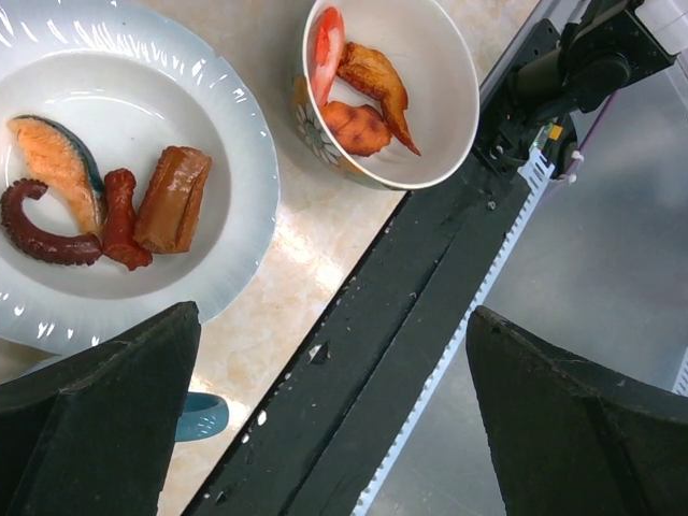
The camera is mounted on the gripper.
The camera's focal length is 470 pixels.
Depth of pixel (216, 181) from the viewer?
Pixel (216, 181) sits about 30.8 cm away.

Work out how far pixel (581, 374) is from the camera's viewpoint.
9.1 cm.

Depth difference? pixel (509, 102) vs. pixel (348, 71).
Around 10.8 cm, I think.

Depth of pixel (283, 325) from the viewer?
The depth is 35.5 cm.

